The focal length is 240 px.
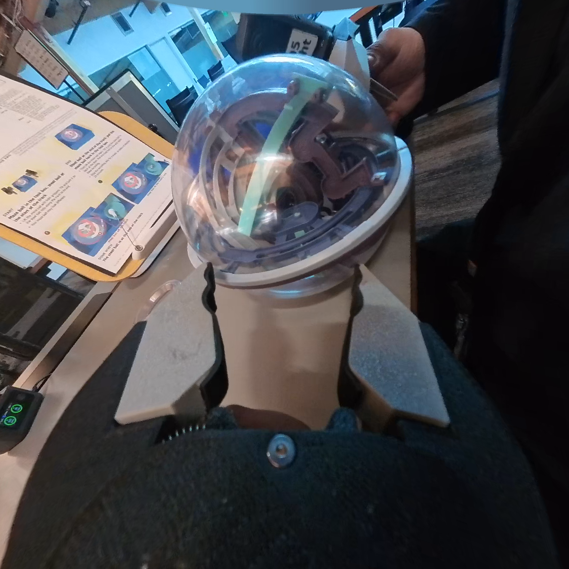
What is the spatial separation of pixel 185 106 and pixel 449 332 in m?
3.144

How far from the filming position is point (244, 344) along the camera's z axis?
8.95 inches

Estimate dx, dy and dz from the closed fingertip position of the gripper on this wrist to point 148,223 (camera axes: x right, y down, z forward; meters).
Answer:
(-0.260, -0.102, 0.304)

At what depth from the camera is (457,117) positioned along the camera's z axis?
4.901ft

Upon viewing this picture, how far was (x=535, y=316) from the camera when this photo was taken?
0.457 ft

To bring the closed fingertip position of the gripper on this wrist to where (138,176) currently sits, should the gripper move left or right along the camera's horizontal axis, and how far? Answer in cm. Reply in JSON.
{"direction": "left", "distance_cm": 29.3}

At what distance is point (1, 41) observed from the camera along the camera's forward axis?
4216mm

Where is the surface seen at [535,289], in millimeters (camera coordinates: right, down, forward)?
(145, 3, 138)

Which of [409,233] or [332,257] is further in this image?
[409,233]

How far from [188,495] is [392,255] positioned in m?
0.199

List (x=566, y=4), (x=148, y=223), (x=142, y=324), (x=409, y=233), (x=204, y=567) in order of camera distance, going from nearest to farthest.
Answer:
(x=204, y=567), (x=142, y=324), (x=566, y=4), (x=409, y=233), (x=148, y=223)

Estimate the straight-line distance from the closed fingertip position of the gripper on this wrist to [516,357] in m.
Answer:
0.163

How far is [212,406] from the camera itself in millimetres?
72

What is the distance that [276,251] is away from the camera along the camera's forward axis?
0.125 meters

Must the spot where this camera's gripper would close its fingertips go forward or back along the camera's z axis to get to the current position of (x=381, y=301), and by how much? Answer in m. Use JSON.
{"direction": "back", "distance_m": 0.054}

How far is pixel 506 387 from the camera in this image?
16.4 centimetres

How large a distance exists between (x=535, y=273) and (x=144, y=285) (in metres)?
0.517

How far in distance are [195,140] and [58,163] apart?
472 mm

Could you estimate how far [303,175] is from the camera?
123mm

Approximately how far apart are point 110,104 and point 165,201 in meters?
0.629

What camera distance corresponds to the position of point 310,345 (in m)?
0.190

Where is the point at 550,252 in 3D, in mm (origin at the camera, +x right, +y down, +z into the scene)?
(142, -17, 128)

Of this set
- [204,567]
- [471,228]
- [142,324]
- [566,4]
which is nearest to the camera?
[204,567]

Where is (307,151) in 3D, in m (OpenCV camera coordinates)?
(0.012, -0.068, 0.123)

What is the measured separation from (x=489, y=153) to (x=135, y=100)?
159.1cm

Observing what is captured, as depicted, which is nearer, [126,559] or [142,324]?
[126,559]
